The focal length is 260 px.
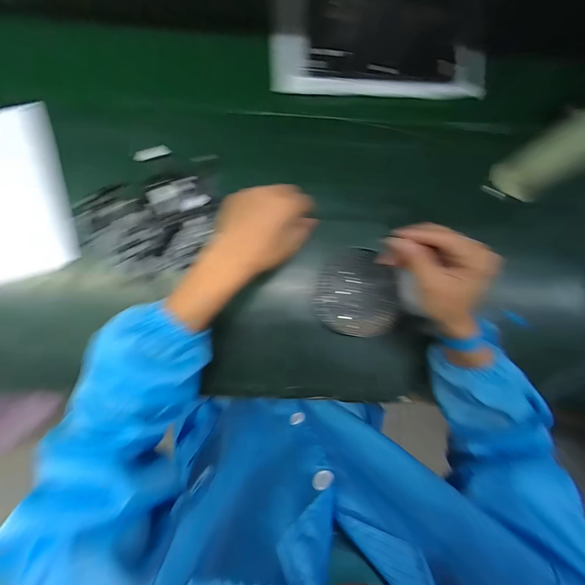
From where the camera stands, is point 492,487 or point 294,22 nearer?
point 492,487

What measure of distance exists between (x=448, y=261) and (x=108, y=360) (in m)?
0.295

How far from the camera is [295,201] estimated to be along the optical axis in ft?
0.853

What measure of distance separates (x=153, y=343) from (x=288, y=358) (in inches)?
7.03

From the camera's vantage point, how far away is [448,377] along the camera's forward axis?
1.017 ft

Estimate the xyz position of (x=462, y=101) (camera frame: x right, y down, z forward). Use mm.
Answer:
(245, -274, 374)

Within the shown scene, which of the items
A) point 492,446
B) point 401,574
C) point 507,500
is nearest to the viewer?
point 401,574

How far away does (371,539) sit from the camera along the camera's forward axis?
0.205 metres

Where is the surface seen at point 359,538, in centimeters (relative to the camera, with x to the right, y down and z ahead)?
(5.4, 19.7, 20.9)

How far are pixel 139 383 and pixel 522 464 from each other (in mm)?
387

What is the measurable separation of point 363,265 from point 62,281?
393 mm

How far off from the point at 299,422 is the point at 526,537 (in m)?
0.239

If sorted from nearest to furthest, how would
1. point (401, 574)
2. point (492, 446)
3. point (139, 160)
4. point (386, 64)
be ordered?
point (401, 574) → point (492, 446) → point (139, 160) → point (386, 64)

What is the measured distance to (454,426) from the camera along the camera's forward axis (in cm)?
32.0

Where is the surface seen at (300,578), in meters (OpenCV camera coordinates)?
(0.005, 0.188, 0.171)

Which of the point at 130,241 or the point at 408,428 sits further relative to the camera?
the point at 408,428

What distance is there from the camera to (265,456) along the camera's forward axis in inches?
11.99

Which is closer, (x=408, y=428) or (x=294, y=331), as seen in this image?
(x=294, y=331)

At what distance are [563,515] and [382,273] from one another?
0.294 metres

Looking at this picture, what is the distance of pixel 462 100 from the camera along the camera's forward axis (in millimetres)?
376

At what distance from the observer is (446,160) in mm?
318

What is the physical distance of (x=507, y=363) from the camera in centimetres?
27.5

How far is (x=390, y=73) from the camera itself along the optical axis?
38.4 cm
